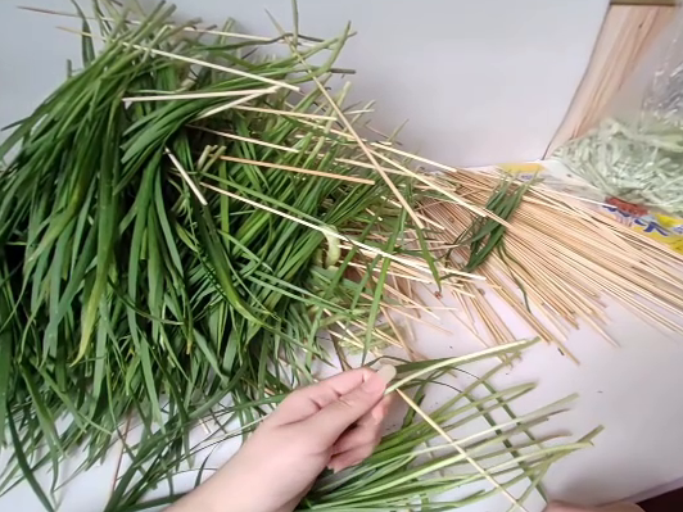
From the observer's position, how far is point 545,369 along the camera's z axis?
1.017ft

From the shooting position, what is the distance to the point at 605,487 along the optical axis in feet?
0.736

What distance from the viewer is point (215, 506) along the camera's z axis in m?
0.180

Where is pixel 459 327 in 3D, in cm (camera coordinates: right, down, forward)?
(10.9, 8.8, 36.0)

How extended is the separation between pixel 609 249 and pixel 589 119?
32.0 centimetres

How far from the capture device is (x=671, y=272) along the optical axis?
39.4 cm

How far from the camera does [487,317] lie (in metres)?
0.369

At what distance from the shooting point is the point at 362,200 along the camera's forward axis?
1.200 ft

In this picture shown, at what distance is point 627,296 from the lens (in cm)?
37.3

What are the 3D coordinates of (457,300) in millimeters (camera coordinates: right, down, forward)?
(115, 59, 391)

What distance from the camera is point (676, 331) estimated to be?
331mm

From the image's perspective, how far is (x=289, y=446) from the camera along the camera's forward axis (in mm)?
192

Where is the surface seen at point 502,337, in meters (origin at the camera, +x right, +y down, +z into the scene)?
(0.147, 0.098, 0.346)

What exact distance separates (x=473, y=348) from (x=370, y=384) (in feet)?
0.507

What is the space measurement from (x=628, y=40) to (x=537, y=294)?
1.520ft

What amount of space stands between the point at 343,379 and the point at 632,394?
24.4 centimetres
